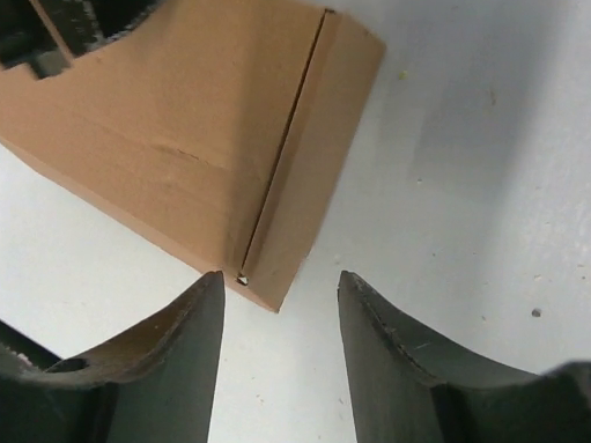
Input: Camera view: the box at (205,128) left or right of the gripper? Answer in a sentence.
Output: Relative to the end effector, the box falls on the left.
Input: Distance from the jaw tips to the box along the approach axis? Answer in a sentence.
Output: The forward distance from the fingertips along the gripper's axis to the box is 4.2 centimeters.
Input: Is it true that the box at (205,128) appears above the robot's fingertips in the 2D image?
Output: Yes.
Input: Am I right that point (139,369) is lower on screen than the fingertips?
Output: Yes.
